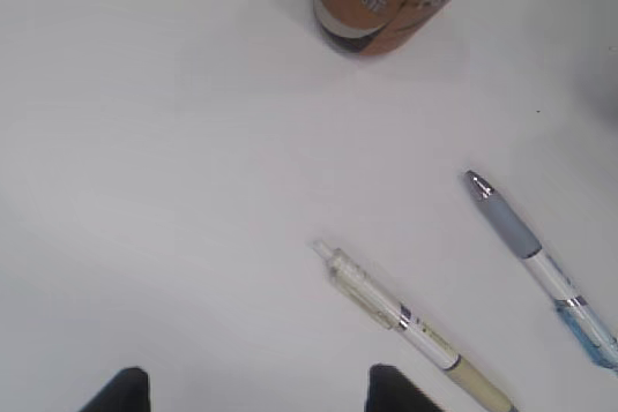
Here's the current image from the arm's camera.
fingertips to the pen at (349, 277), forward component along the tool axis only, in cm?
The approach-axis offset between the TCP and the pen at (349, 277) is 16.0cm.
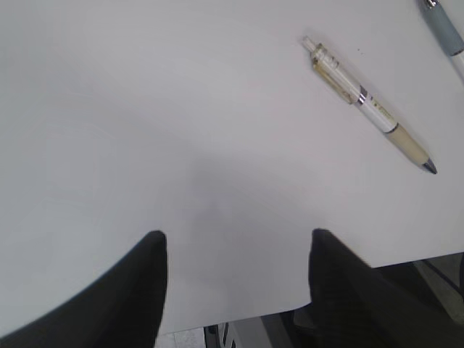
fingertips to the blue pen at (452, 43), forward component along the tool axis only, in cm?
The approach-axis offset between the TCP and the blue pen at (452, 43) is 18.0cm.
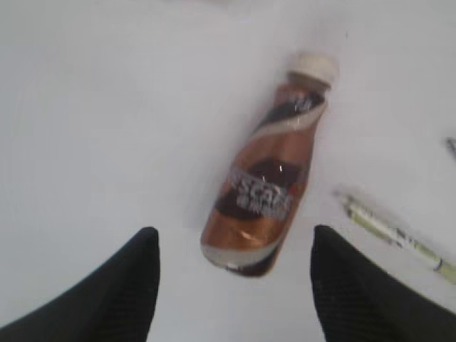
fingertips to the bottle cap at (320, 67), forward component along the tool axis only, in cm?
The approach-axis offset between the TCP and the bottle cap at (320, 67) is 14.2cm.
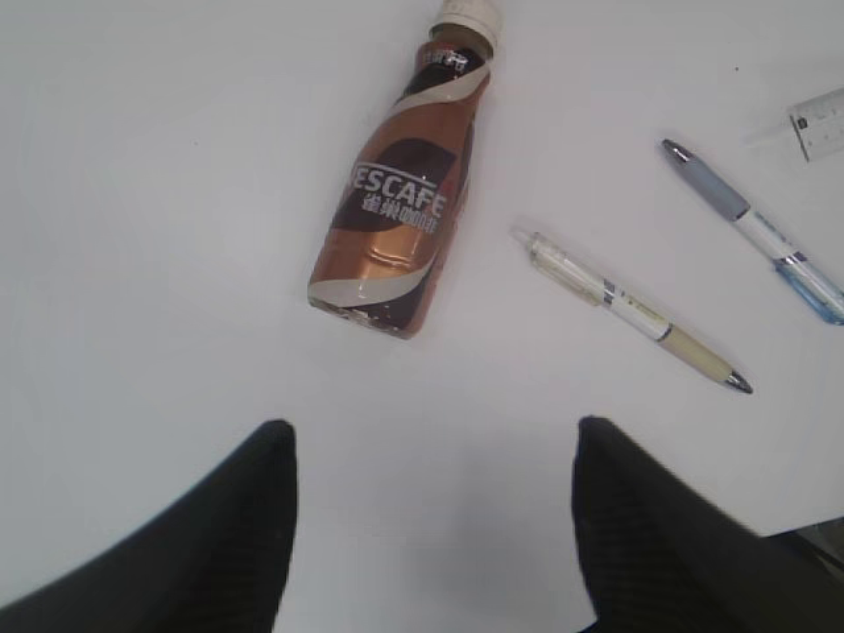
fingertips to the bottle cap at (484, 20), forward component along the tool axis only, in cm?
The approach-axis offset between the TCP and the bottle cap at (484, 20) is 23.9cm.
